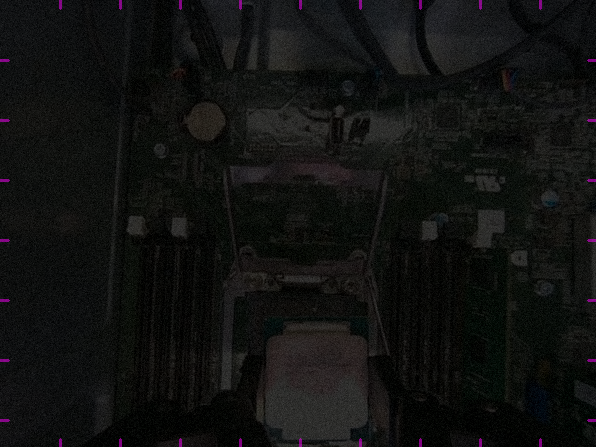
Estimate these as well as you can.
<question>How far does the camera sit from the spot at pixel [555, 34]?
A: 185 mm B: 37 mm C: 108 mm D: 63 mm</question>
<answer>A</answer>
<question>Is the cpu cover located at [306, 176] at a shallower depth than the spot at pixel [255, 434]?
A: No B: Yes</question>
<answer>A</answer>
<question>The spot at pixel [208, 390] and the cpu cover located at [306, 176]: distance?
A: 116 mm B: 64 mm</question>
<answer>A</answer>
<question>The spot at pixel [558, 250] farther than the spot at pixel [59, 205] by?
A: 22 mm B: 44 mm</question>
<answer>B</answer>
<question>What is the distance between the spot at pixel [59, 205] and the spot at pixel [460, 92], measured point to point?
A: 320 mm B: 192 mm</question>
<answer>B</answer>
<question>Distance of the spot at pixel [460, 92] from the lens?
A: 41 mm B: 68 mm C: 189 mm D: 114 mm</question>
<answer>C</answer>
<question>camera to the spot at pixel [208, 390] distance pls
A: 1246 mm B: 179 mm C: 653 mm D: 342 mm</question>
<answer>B</answer>
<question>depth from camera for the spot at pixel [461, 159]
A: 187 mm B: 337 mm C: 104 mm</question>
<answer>A</answer>
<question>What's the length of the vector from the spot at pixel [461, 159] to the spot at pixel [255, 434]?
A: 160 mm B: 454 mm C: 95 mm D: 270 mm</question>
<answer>A</answer>
